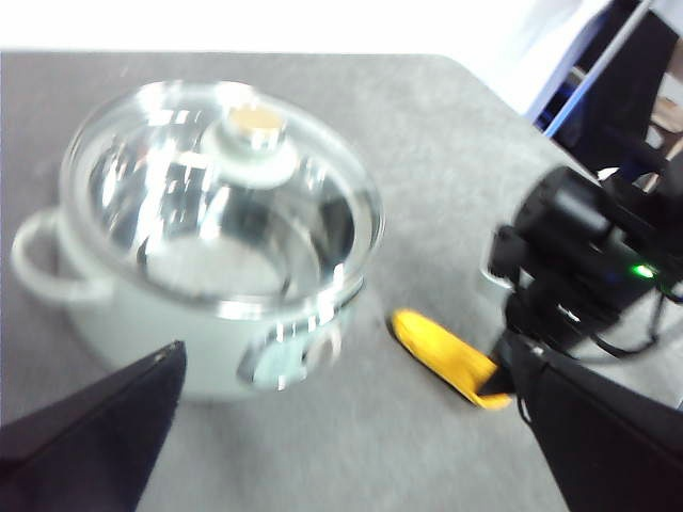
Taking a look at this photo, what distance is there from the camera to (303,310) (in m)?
0.326

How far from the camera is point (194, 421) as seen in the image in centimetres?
39.1

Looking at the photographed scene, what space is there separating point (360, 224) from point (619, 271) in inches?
7.91

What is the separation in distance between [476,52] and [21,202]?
1.058 metres

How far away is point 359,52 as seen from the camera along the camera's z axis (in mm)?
960

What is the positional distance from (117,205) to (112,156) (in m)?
0.039

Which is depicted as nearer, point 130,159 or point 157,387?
point 157,387

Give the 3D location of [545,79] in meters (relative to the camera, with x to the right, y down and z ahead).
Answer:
(0.605, -0.547, 1.501)

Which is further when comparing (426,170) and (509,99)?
(509,99)

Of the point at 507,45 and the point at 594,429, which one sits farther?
the point at 507,45

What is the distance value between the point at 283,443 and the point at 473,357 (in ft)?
0.669

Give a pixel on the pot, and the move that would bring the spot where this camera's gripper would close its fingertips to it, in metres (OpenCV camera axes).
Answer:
[128,309], offset (-0.143, 0.008, 0.184)

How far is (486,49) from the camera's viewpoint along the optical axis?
47.57 inches

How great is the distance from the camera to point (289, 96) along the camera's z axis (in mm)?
758

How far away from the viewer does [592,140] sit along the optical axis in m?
1.571

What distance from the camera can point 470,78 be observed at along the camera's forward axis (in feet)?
3.507

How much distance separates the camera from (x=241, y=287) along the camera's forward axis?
47.5cm

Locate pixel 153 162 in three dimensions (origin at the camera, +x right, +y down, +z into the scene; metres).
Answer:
(-0.167, -0.080, 0.415)
